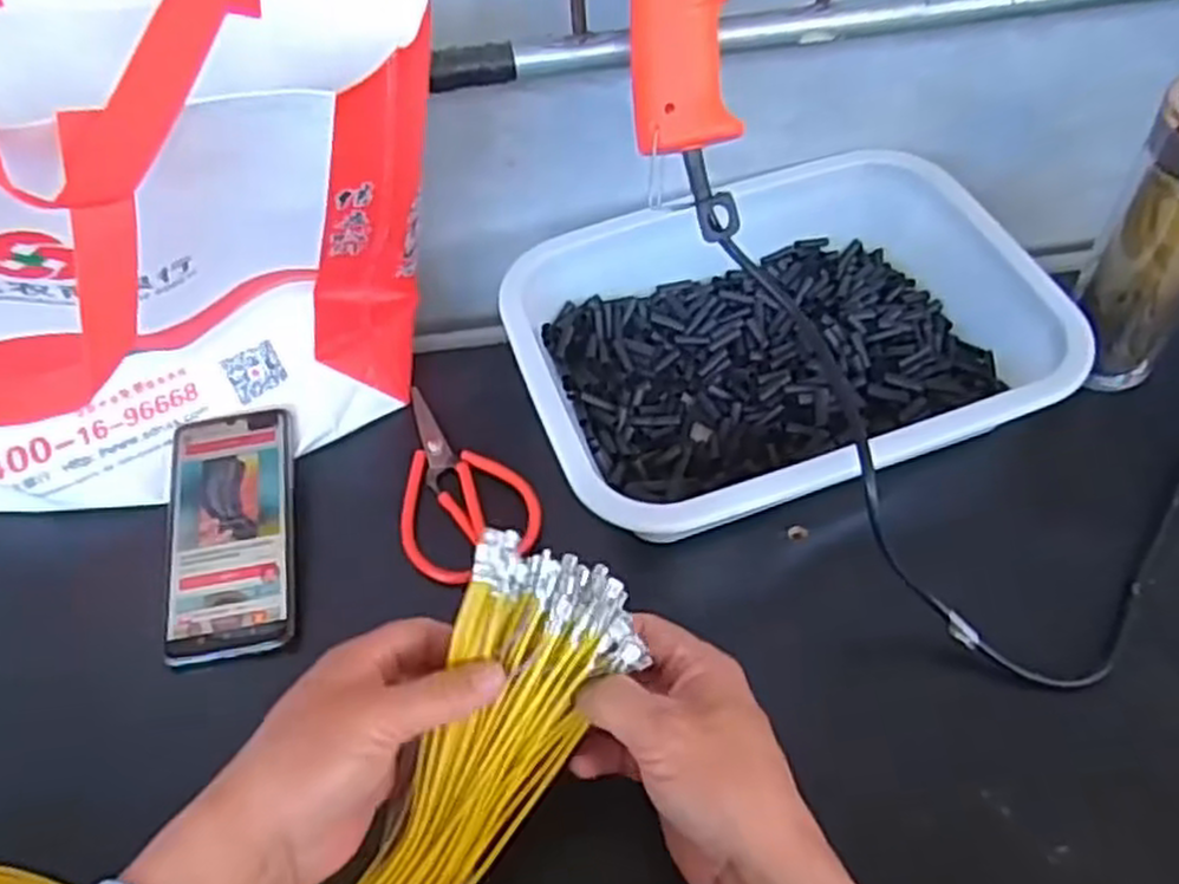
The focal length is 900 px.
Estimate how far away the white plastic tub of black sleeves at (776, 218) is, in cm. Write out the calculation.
Opposite edges: (539, 416), (1024, 247)
Physical size across the line of sight: about 34.9 cm
Size in pixels = sqrt((1024 - 539)^2 + (416 - 247)^2) = 514 px
Depth = focal length * physical size / size in pixels = 900 * 34.9 / 514 = 61.1 cm
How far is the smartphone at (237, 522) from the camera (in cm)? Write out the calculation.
Opposite edges: (230, 416), (230, 658)
Physical size across the line of sight: about 15.4 cm
Size in pixels = 658 - 416 = 242 px
Depth = focal length * physical size / size in pixels = 900 * 15.4 / 242 = 57.3 cm
